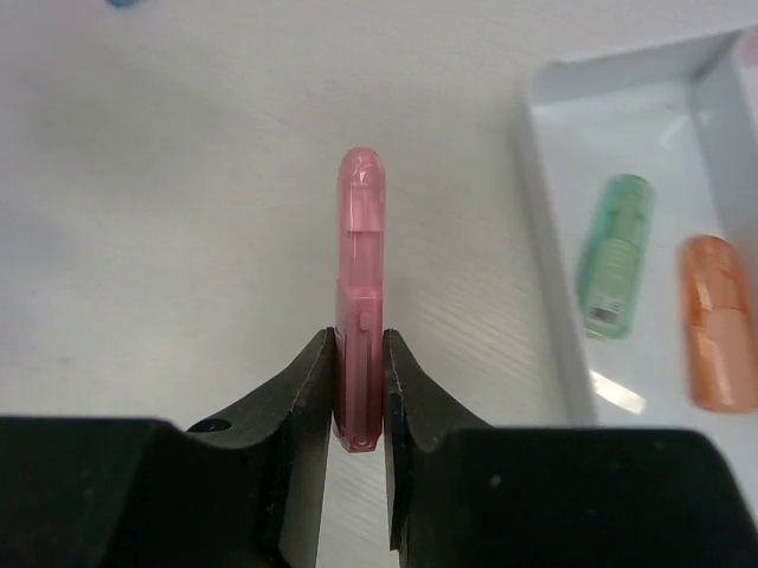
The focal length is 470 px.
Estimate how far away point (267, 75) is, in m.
0.281
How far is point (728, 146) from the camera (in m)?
0.222
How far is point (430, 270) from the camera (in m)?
0.252
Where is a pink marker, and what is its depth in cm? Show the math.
Location: (361, 184)
Endpoints: (357, 451), (362, 148)
Size in the image = √((362 - 357)² + (451 - 148)²) = 303 px
Actual size ≈ 8.1 cm
Depth = focal length · actual size / size in the image = 470 · 8.1 / 303 = 12.6 cm
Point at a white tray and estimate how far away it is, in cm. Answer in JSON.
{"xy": [659, 113], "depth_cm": 24.6}
